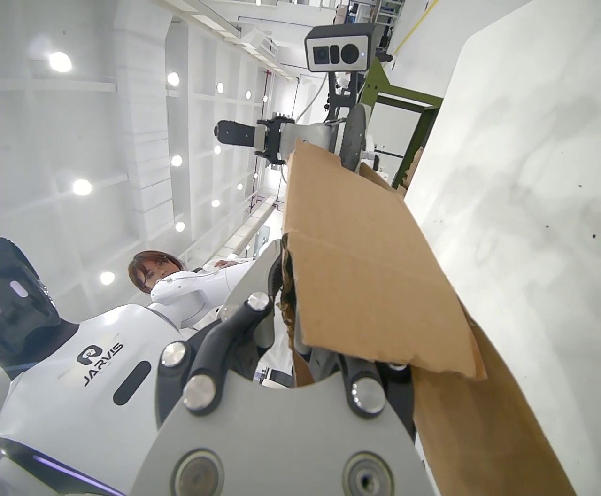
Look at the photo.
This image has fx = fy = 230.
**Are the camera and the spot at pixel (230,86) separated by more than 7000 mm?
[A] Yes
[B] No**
[B] No

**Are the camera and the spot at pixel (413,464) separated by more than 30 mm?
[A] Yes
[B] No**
[A] Yes

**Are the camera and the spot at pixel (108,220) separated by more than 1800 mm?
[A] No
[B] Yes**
[B] Yes

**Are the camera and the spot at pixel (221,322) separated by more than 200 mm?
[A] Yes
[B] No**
[B] No

